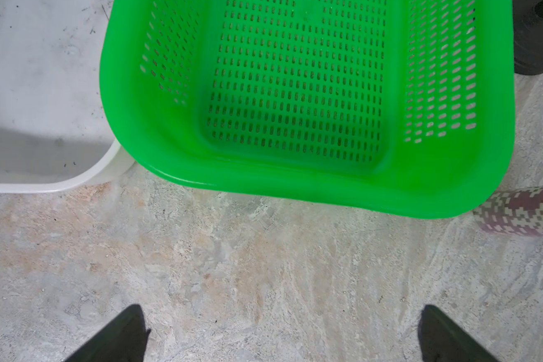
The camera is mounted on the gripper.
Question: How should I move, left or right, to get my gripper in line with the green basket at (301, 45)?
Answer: Right, no doubt.

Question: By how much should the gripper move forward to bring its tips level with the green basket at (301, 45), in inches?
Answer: 9.3 in from the fingertips.

